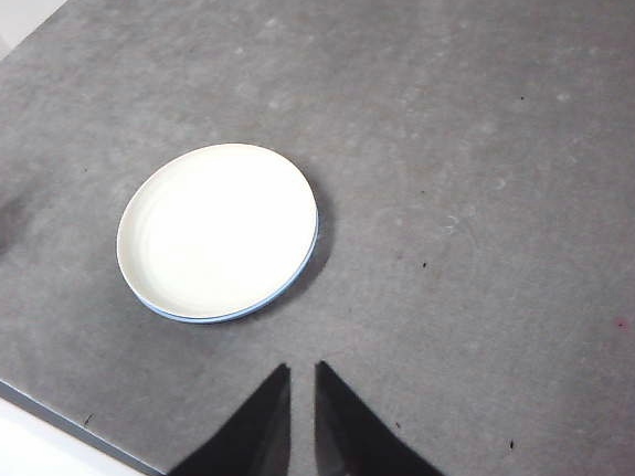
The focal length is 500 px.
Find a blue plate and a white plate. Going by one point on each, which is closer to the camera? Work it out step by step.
Blue plate: at (267, 297), depth ≈ 44.4 cm
White plate: at (217, 229), depth ≈ 51.3 cm
Depths: 44.4 < 51.3
Answer: blue plate
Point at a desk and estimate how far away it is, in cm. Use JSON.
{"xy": [468, 164], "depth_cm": 51.1}
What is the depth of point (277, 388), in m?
0.107
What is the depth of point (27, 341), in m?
0.496
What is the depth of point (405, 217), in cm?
49.0
